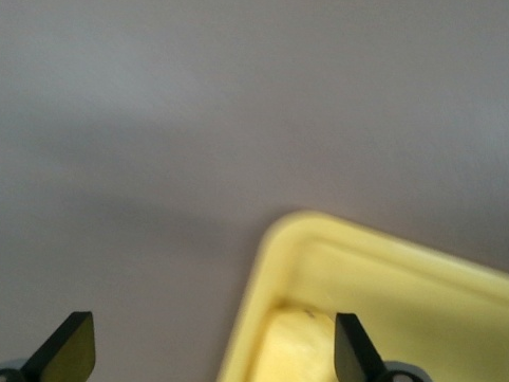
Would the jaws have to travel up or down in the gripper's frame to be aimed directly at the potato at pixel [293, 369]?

In the gripper frame, the vertical direction toward the potato at pixel [293, 369] is down.

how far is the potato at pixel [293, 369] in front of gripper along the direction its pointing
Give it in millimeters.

The forward distance from the fingertips along the gripper's axis to the potato at pixel [293, 369] is 123 millimeters.

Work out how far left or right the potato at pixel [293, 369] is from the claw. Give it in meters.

Measured sideways from the fingers, the position of the potato at pixel [293, 369] is 0.048 meters to the right.

